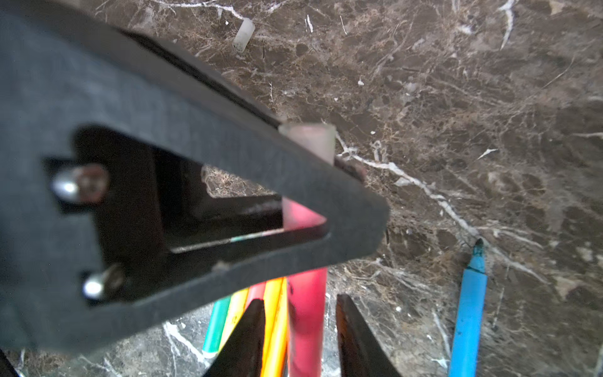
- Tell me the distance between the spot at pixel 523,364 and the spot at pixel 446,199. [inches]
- 4.9 inches.
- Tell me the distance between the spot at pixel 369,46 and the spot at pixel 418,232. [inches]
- 7.7 inches.
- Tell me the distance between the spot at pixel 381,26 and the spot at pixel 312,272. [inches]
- 10.8 inches.
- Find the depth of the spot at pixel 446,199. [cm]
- 19.2 centimetres.
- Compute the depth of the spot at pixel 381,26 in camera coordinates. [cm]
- 24.2 centimetres.
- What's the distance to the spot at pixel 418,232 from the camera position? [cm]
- 19.1 centimetres.
